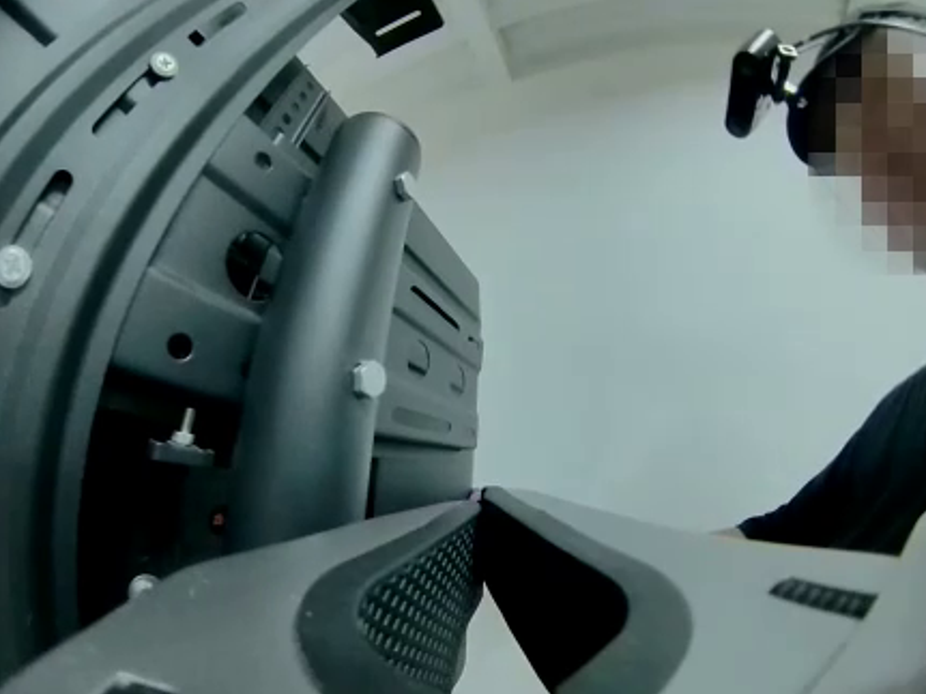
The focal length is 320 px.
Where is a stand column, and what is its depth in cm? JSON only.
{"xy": [327, 327], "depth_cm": 11.0}
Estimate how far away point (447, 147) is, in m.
1.14
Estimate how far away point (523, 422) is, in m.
0.76
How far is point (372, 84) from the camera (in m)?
1.27
